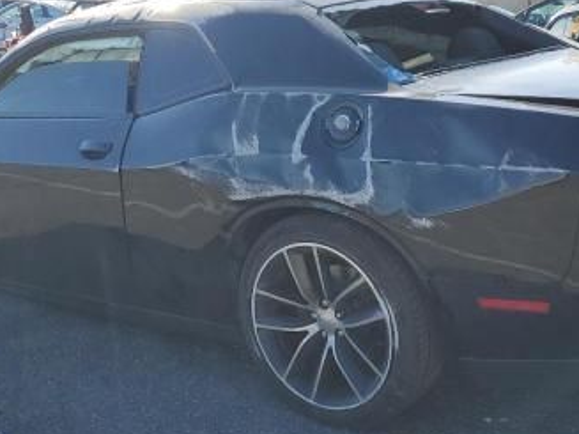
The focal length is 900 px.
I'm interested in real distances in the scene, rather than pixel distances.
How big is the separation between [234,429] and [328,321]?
0.58m

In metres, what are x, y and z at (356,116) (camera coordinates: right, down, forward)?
(0.24, -0.35, 3.15)

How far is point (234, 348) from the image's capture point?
4190 mm

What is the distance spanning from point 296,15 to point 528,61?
105 cm

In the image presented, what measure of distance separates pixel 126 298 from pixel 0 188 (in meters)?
0.92

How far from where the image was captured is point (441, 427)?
343cm

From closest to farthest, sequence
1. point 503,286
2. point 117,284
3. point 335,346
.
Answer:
point 503,286 < point 335,346 < point 117,284

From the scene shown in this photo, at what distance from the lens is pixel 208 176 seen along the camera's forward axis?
3.52 metres

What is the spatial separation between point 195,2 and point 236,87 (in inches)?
22.8

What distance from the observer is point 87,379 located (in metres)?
4.01

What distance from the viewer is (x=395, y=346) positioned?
316cm

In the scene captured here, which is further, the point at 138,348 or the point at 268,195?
the point at 138,348

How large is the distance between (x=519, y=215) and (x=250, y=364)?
1.75 metres

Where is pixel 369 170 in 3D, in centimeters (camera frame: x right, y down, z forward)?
(27, -16, 308)

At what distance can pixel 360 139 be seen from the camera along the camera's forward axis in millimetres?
3114

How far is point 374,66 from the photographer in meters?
3.27

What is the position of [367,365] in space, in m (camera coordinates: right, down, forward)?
(0.30, 0.56, 3.37)

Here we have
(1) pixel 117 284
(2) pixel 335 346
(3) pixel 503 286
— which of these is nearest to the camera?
(3) pixel 503 286

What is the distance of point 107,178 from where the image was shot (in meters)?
3.87

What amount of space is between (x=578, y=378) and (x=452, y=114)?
955 millimetres

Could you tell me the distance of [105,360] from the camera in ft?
13.8

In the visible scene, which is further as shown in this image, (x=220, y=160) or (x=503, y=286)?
(x=220, y=160)
